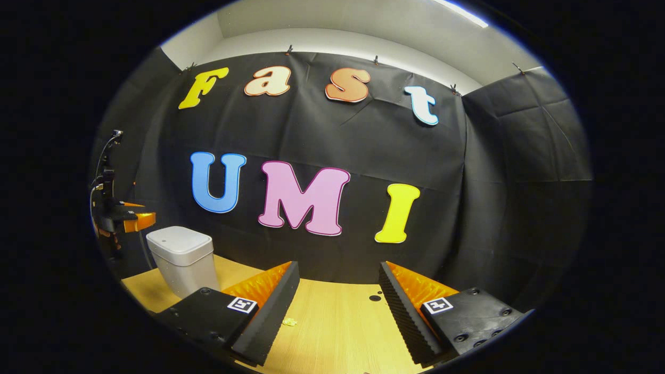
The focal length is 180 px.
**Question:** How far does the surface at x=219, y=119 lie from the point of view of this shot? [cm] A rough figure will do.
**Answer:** approximately 60 centimetres

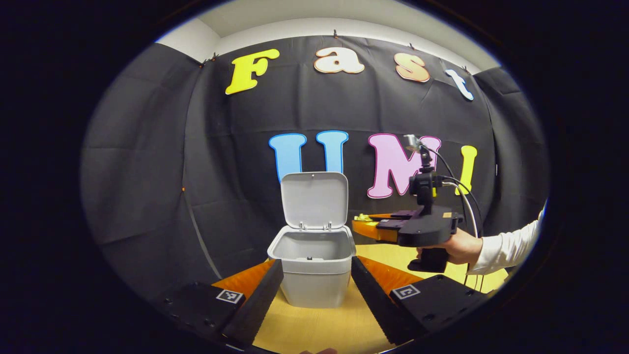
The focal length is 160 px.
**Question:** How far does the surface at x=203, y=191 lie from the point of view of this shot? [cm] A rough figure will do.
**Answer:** approximately 66 centimetres

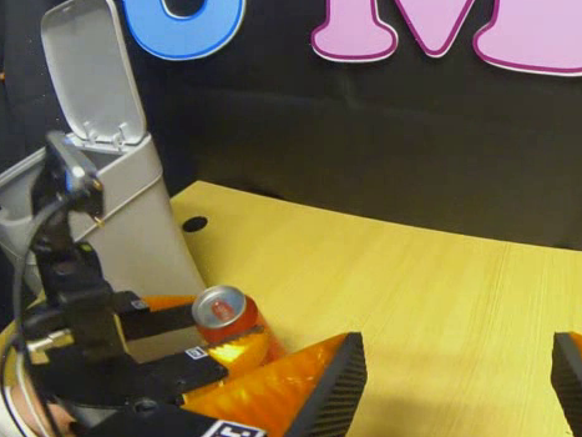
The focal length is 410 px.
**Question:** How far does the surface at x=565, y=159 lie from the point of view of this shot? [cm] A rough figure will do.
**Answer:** approximately 36 centimetres

